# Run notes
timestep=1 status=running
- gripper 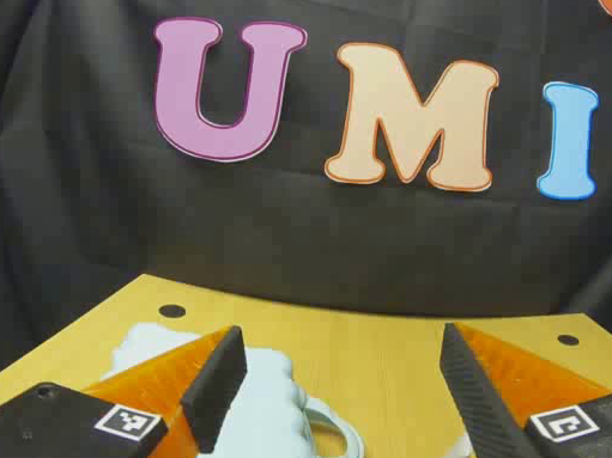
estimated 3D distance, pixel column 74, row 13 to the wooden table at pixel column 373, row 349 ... 105.6 cm.
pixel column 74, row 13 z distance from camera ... 65.9 cm.
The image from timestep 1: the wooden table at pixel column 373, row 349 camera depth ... 65.6 cm.
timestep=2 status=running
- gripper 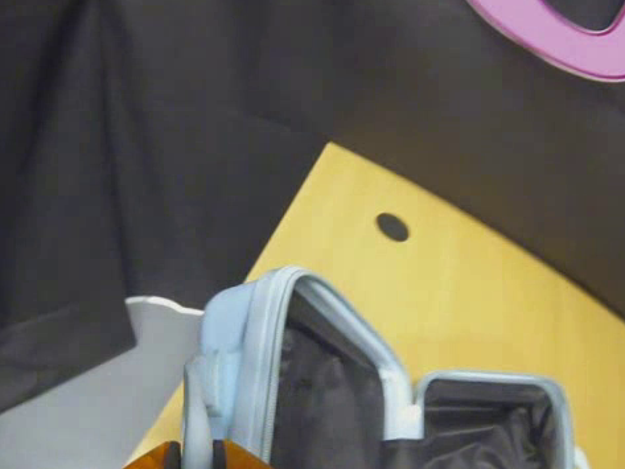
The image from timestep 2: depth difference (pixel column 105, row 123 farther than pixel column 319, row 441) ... 29.9 cm.
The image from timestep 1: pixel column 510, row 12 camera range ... 59.2 cm.
